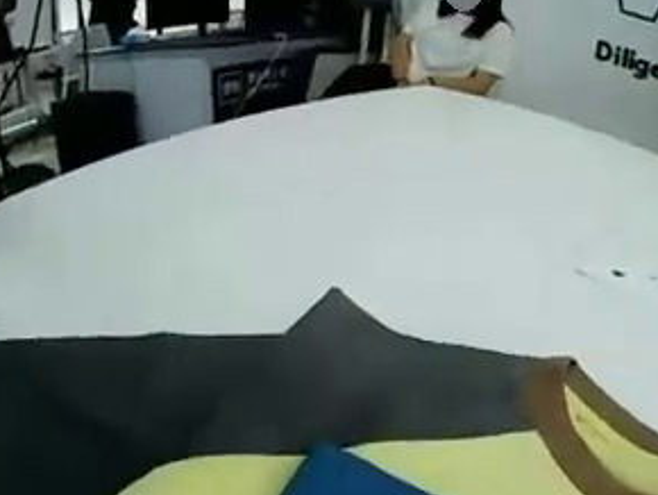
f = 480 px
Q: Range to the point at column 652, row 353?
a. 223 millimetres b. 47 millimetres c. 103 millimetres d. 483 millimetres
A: a
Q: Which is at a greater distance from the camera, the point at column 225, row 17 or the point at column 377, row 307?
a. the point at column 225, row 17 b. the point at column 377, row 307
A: a
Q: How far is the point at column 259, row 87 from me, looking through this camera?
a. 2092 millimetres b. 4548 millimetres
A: a
